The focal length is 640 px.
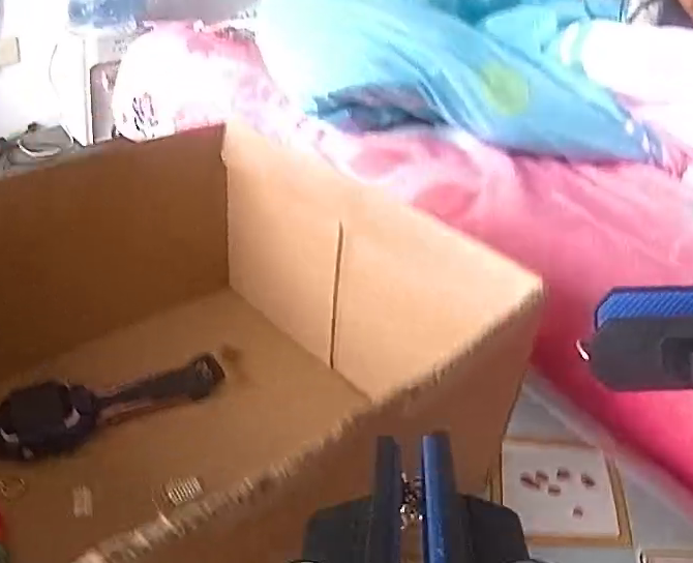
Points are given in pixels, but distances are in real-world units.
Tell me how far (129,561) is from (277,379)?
20.4 cm

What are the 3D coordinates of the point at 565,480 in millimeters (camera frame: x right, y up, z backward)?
(104, -96, -282)

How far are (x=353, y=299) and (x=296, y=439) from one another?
0.072m

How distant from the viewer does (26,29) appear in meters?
1.748

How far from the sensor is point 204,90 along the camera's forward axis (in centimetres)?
69.3

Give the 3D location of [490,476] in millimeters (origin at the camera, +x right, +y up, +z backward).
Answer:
(67, -92, -286)

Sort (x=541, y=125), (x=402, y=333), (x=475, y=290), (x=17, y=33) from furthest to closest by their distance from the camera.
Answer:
(x=17, y=33) → (x=541, y=125) → (x=402, y=333) → (x=475, y=290)

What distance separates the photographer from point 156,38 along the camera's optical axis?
0.839m

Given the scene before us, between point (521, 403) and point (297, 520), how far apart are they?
19.6 centimetres

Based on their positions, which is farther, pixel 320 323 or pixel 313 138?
pixel 313 138

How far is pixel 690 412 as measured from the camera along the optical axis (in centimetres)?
30.9

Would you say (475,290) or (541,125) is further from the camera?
(541,125)

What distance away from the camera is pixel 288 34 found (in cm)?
52.9

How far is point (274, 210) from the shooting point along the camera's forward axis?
33.3 centimetres

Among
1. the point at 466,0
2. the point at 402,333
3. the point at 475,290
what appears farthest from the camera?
the point at 466,0

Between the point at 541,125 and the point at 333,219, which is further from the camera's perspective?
the point at 541,125

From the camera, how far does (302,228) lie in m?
0.319

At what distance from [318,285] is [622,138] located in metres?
0.368

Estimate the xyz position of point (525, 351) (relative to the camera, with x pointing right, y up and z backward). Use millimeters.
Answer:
(67, -26, -232)

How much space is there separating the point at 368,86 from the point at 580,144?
0.200m

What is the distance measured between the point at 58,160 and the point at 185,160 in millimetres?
73

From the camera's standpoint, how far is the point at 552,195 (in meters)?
0.471

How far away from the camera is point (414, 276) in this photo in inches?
10.56
